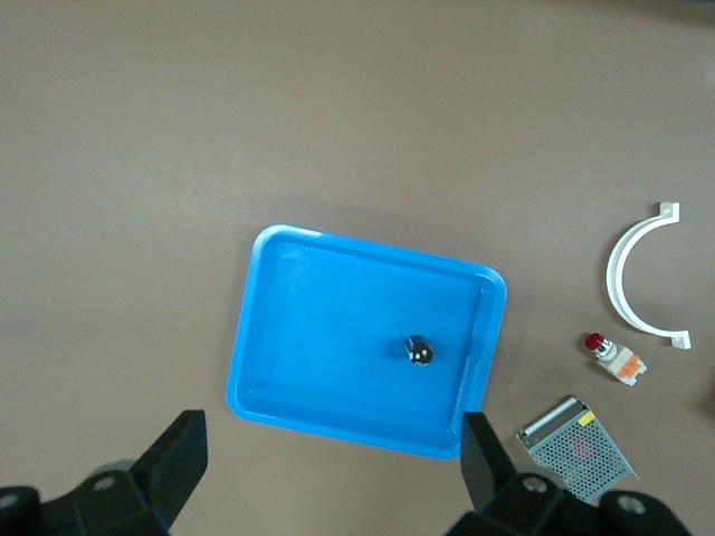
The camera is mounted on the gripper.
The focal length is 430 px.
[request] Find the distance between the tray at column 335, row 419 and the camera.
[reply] 590 mm
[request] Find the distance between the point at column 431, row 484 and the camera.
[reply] 611 mm
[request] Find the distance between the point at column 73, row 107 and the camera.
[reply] 566 mm
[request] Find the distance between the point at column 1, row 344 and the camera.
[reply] 586 mm
